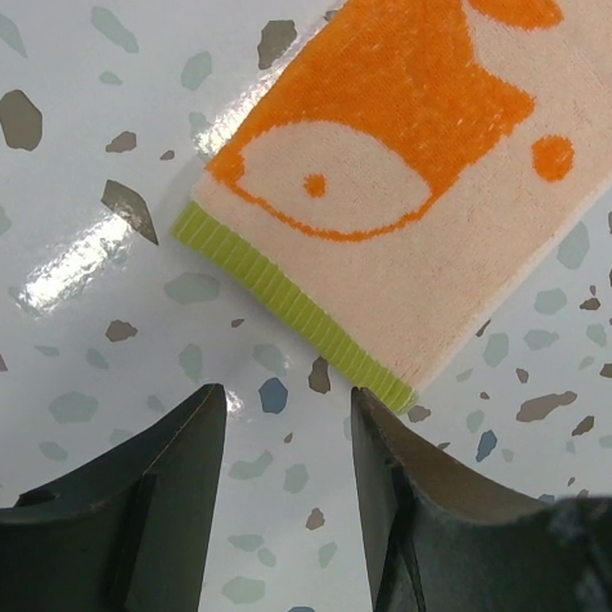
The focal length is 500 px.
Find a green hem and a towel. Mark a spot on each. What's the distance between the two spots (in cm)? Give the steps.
Green hem: at (196, 228), depth ≈ 18.0 cm
Towel: at (430, 144), depth ≈ 18.6 cm
Offset in the image plane ≈ 9.2 cm
Depth offset = 18.6 - 18.0 = 0.6 cm
Distance = sqrt(offset in the image plane^2 + depth offset^2) = sqrt(9.2^2 + 0.6^2) = 9.2 cm
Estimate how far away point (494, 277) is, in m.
0.210
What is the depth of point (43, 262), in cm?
17.8
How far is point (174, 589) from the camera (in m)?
0.090
